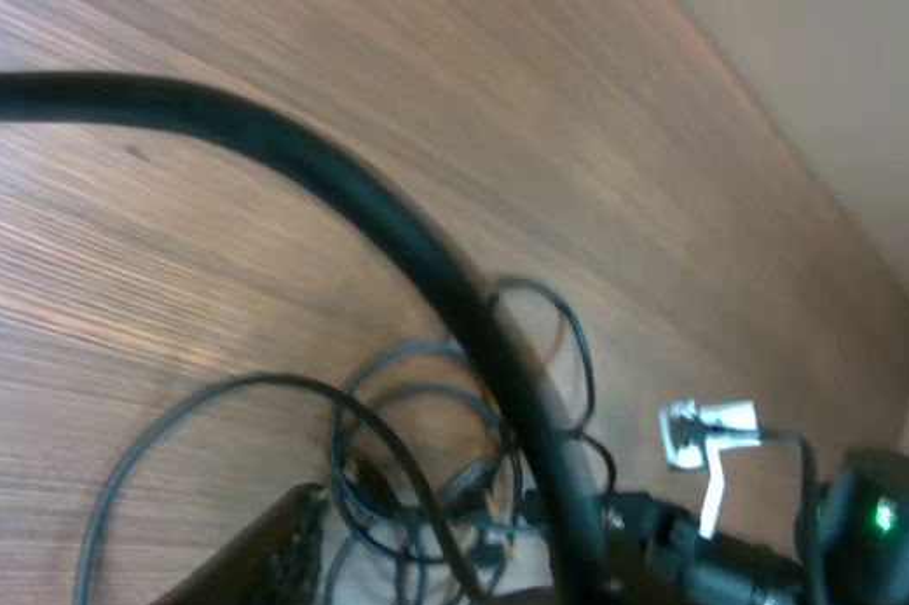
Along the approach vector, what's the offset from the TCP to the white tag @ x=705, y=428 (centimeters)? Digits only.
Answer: 19.6
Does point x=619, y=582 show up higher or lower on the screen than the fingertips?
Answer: lower
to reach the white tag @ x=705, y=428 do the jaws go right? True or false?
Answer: true
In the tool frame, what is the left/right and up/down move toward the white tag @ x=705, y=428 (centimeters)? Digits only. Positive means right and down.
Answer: [15.2, 13.2]
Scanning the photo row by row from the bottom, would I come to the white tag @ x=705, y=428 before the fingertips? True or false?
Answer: false
